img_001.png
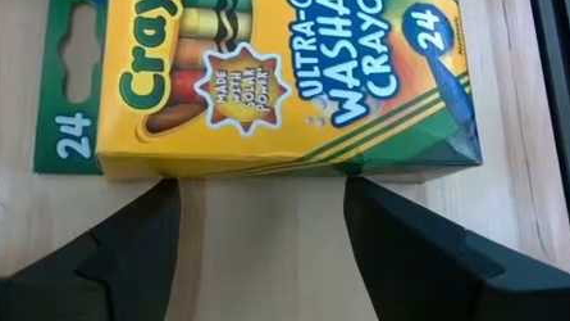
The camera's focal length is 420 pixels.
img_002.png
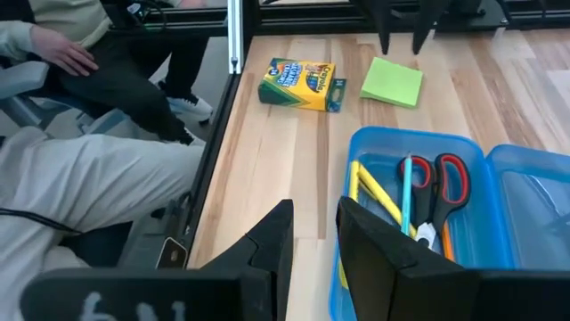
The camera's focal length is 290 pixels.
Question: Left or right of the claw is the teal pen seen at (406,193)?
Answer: Right

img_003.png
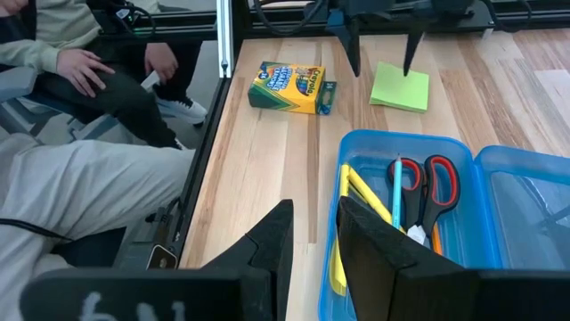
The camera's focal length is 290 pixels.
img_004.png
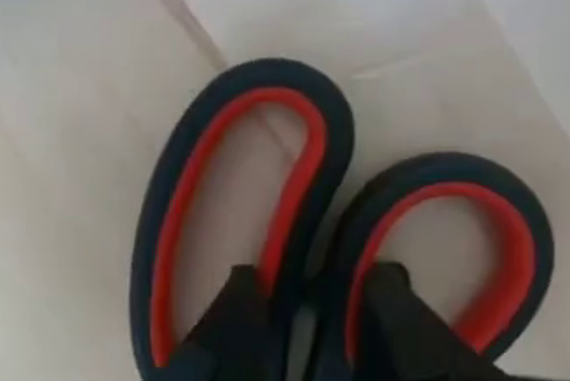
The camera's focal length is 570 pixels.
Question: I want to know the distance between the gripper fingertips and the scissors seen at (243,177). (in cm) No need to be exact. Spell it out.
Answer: Three centimetres

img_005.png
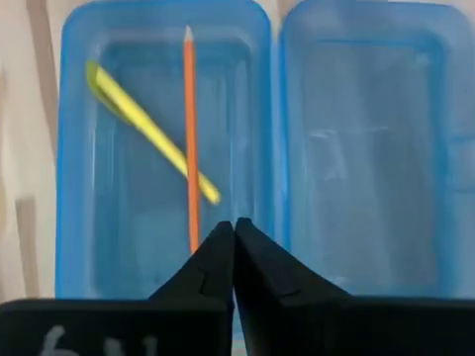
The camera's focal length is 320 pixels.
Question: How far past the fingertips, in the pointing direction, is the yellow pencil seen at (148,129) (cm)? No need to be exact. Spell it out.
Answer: Fourteen centimetres

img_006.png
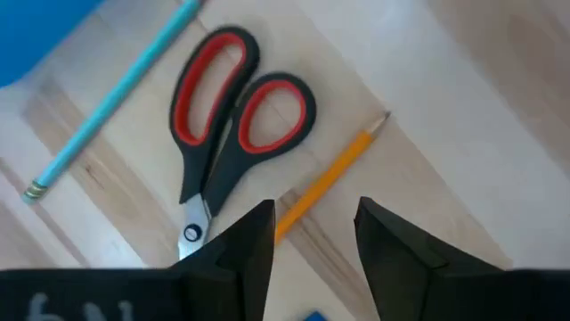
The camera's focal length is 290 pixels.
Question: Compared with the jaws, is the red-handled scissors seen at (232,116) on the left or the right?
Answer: Left

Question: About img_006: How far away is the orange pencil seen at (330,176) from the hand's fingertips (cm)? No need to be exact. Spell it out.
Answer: Five centimetres

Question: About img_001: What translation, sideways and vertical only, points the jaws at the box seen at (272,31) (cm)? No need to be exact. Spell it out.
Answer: Zero centimetres to the right / four centimetres up

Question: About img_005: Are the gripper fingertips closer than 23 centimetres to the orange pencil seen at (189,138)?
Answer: Yes

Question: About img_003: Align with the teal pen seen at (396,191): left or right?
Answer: Right

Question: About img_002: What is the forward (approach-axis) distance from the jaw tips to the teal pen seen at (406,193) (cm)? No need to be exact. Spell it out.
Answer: Eighteen centimetres

